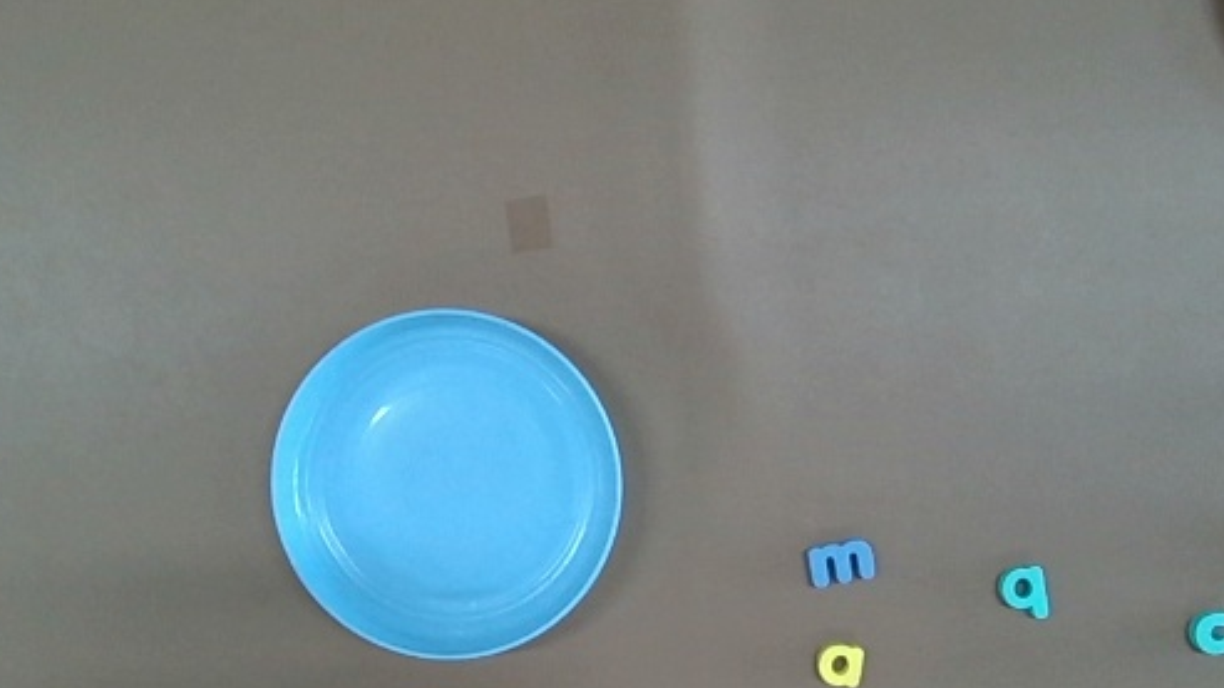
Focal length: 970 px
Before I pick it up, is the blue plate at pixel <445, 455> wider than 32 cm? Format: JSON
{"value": false}
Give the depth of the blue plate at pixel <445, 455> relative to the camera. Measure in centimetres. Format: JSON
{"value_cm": 55.9}
